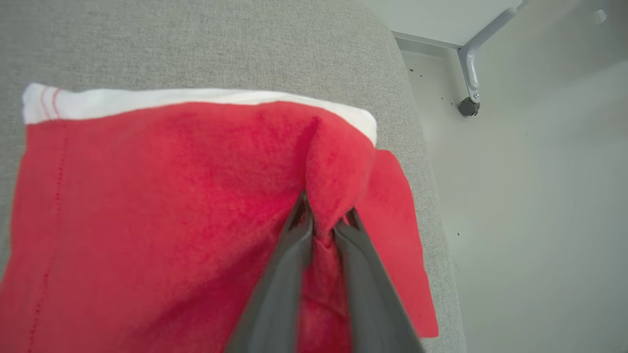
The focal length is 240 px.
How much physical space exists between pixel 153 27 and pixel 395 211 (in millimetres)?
233

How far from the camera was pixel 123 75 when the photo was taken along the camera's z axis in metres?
0.163

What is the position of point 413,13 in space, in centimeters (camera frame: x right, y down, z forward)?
(27.4, -44.2, 65.2)

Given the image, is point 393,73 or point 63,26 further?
point 393,73

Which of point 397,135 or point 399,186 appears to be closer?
point 399,186

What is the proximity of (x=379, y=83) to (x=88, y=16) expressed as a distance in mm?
255

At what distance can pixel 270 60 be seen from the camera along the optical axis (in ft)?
0.694

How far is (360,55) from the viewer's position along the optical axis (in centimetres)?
26.2

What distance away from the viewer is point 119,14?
176 millimetres

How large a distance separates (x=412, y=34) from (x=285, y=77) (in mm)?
694

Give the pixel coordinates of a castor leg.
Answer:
(473,92)

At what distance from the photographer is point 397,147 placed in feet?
0.768

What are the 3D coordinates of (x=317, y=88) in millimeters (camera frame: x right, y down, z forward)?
(4, -79, 221)

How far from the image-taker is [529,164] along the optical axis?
2.319 feet

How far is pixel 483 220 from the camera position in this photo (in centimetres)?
60.3

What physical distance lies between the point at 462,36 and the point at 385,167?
822 mm

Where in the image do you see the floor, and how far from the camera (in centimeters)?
(530, 196), 66.8 centimeters

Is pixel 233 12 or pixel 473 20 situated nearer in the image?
pixel 233 12

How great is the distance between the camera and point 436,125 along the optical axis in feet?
2.238
